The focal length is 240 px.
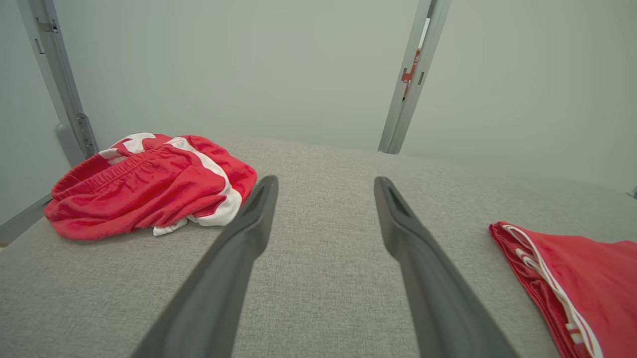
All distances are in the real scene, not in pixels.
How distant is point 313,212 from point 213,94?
1.969 ft

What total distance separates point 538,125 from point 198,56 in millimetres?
1048

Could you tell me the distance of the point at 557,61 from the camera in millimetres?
652

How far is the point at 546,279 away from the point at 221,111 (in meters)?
0.793

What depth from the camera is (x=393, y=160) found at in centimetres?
45.1

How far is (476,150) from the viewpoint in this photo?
797 millimetres

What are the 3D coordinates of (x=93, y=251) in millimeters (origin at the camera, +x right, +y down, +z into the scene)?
(-208, 75, 217)

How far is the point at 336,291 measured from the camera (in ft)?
0.694

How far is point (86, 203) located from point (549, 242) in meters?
0.493

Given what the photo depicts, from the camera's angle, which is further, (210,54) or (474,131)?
(474,131)

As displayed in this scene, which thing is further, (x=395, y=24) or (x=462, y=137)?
(x=462, y=137)

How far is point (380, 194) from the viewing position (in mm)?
97

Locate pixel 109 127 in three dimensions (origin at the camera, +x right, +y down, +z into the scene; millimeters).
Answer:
(-690, -146, 781)

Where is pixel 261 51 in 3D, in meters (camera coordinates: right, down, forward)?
(-0.154, -0.328, 0.663)

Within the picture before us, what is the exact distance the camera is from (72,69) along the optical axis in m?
0.688

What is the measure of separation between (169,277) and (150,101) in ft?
2.389

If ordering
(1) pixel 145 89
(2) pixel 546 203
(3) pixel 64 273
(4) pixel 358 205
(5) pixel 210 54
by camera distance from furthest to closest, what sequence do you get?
(1) pixel 145 89 > (5) pixel 210 54 > (2) pixel 546 203 > (4) pixel 358 205 > (3) pixel 64 273

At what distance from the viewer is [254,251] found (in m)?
0.080

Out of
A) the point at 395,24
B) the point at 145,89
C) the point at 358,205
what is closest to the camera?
the point at 358,205

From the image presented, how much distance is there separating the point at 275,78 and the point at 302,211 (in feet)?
1.727

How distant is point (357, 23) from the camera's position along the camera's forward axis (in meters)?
0.624

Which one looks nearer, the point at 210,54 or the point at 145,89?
the point at 210,54

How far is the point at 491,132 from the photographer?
76.4 cm
